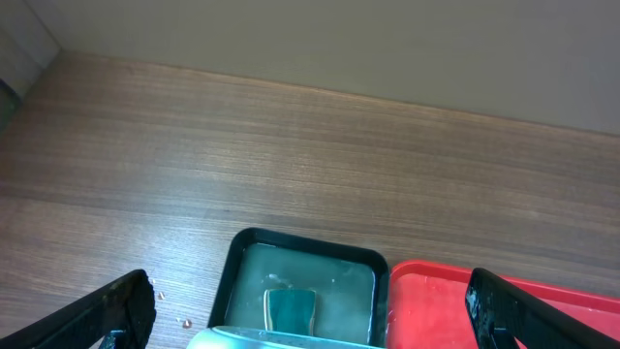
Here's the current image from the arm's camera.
(1) tcp to the green sponge at pixel (289,303) along the approach axis, how far
(Unit: metres) Round it.
Solution: The approach depth from the fingertips to the green sponge at pixel (289,303) is about 0.18m.
(2) How far to the side of the end effector does the green sponge at pixel (289,303) lie (metres)? Round it.
Solution: The left/right displacement of the green sponge at pixel (289,303) relative to the tool tip is 0.02m left.
(3) Would you say the end effector should go up or down, in its camera view, to point directly at the green sponge at pixel (289,303)?
Solution: Pointing the TCP at the green sponge at pixel (289,303) means moving it in the image down.
